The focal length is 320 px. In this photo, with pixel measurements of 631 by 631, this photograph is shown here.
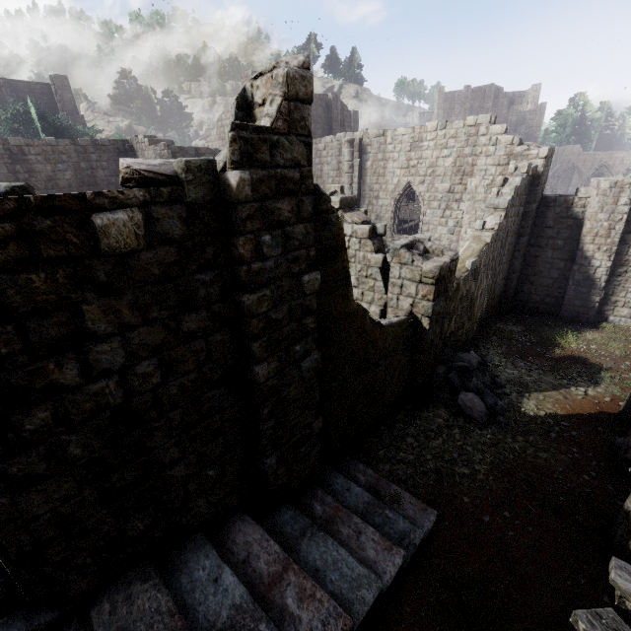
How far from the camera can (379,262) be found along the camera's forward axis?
31.0 ft

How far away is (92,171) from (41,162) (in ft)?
7.31

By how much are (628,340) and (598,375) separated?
4.23 meters

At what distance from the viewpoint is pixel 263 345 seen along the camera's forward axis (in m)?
4.47

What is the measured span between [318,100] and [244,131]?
3123cm

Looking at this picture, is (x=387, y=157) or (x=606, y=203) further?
(x=387, y=157)

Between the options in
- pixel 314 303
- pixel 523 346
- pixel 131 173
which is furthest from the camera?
pixel 523 346

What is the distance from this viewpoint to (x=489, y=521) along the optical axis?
6.35 metres

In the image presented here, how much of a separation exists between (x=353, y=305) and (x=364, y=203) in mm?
15771

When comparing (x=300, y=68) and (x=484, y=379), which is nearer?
(x=300, y=68)

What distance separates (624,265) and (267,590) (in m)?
18.5

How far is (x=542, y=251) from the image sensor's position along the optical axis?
15422 mm

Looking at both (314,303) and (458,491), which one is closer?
(314,303)

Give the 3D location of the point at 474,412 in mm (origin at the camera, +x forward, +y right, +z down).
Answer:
(9023, 4554, 2778)

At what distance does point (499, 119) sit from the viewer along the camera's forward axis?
64938 mm

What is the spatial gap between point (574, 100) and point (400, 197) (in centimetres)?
9238

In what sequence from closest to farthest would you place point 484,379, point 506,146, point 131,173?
1. point 131,173
2. point 484,379
3. point 506,146

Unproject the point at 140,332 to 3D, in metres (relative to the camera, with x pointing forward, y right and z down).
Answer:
(3.51, -1.95, 0.19)

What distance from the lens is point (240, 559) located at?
15.6 feet

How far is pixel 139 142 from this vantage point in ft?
60.1

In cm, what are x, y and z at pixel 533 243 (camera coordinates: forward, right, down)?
(1548, 1071, -355)

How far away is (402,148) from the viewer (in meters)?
17.5

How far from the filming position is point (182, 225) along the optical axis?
3.53m
